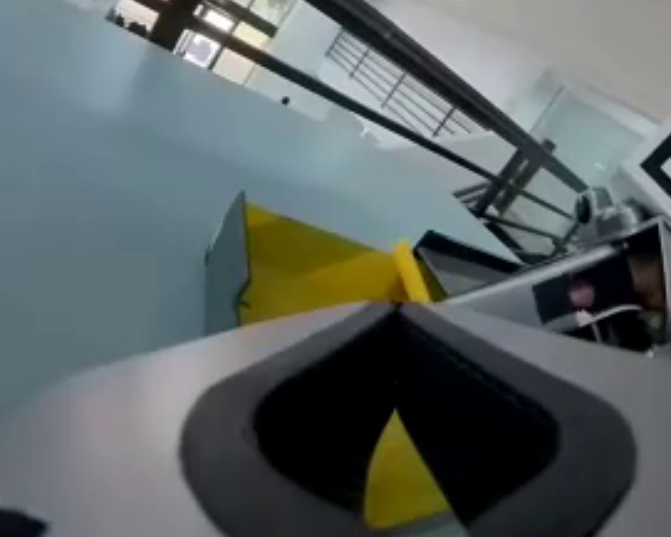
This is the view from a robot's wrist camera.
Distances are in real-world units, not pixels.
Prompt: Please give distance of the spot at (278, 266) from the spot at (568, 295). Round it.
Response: about 21 cm

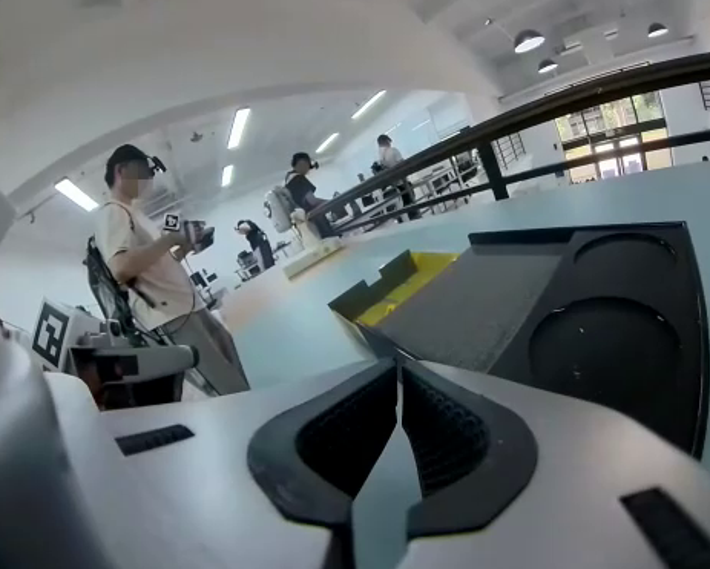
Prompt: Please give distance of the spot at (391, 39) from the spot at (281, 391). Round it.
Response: about 426 cm

